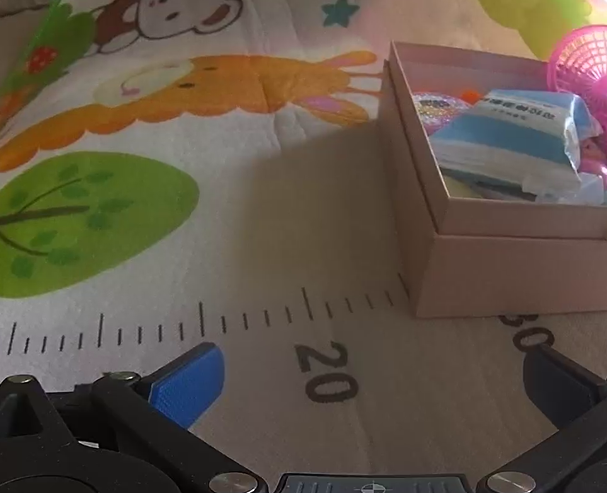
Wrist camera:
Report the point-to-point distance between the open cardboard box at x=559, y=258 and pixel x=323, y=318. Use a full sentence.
Measured in 3D, the distance from the open cardboard box at x=559, y=258 to pixel x=323, y=318 is 11.2 cm.
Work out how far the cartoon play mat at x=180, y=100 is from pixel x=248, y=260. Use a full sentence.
Between the cartoon play mat at x=180, y=100 and pixel x=248, y=260, the distance is 20.2 cm.
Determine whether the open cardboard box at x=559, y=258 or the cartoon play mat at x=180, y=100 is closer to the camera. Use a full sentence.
Between the open cardboard box at x=559, y=258 and the cartoon play mat at x=180, y=100, the one that comes first in depth is the open cardboard box.
